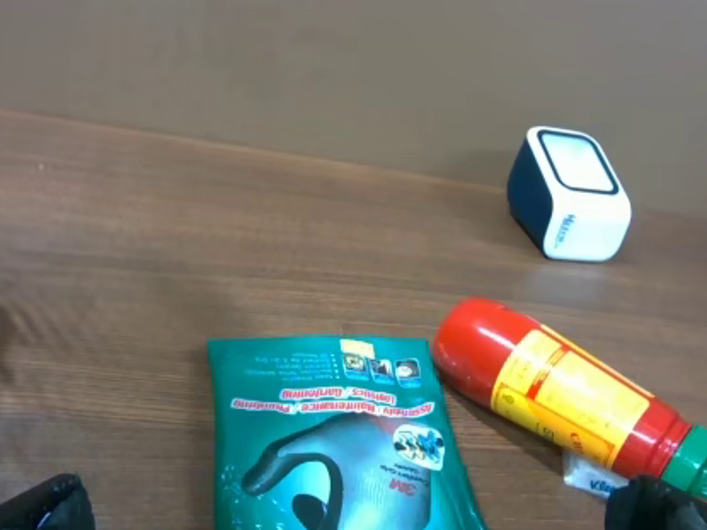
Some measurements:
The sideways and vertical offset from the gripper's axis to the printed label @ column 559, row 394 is 10.7 cm right and 10.0 cm down.
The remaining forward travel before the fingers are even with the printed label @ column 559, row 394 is 17.6 cm.
